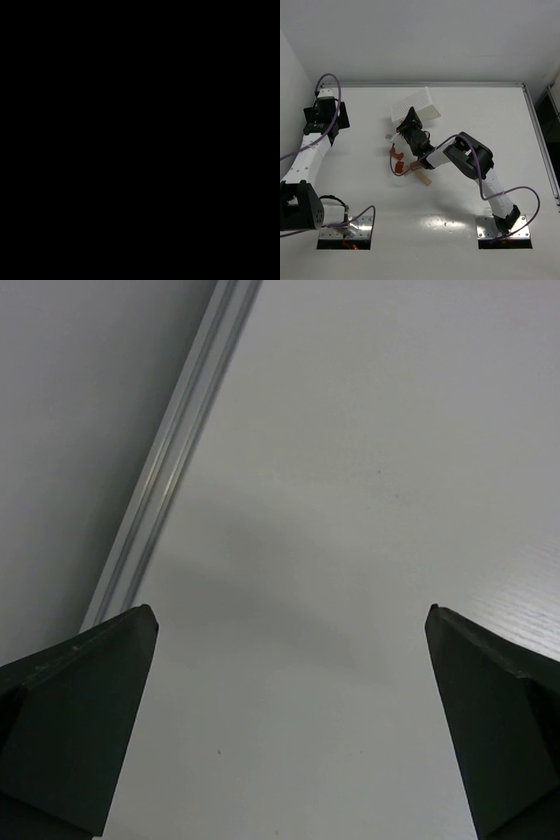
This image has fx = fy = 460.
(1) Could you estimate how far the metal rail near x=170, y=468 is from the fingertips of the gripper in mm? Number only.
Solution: 271
